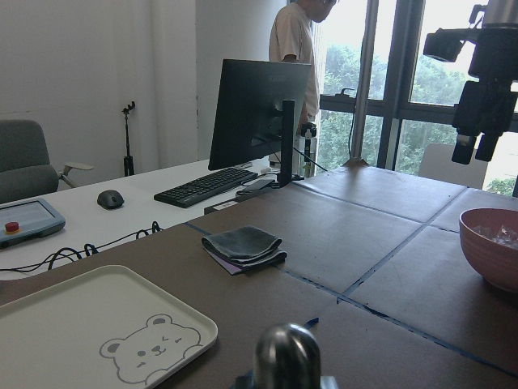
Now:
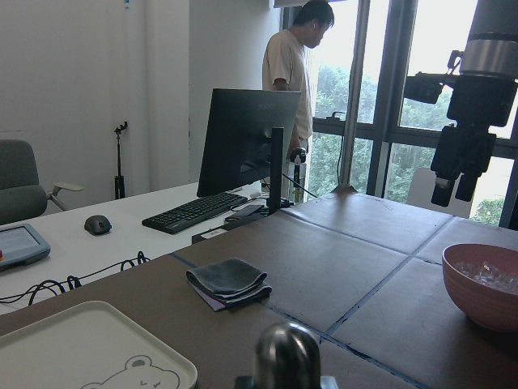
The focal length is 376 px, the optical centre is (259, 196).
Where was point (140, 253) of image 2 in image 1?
[154, 223]
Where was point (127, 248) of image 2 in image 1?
[141, 220]
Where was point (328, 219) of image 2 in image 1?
[340, 190]
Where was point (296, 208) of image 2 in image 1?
[308, 181]
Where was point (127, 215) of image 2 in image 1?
[139, 191]
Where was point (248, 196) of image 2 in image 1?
[258, 172]
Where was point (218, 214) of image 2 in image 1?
[229, 189]
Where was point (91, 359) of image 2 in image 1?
[113, 317]
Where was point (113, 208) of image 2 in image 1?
[125, 184]
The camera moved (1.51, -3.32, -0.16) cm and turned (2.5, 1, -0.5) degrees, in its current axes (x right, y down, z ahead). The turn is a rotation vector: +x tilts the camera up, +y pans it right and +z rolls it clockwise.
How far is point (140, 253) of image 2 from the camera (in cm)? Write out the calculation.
In image 1: (154, 223)
Lens distortion: small
With the camera's turn undone = (154, 223) rotated by (-2.5, -1, 0.5) degrees = (146, 239)
Parallax in y = 239 - 253 = -14 px
Pixels from centre = 239 - 196 = 43 px
Depth = (focal length * move down - pixels from centre * move ahead) / parallax = (376 * (-3.32) - 43 * (-0.16)) / (-14) = (-1248.32 - (-6.88)) / (-14) = -1241.44 / (-14) = 88.7 cm
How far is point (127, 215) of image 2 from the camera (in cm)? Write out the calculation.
In image 1: (139, 191)
Lens distortion: small
With the camera's turn undone = (139, 191) rotated by (-2.5, -1, 0.5) degrees = (132, 206)
Parallax in y = 206 - 215 = -9 px, too small to triangulate
Depth by eye: about 134.5 cm
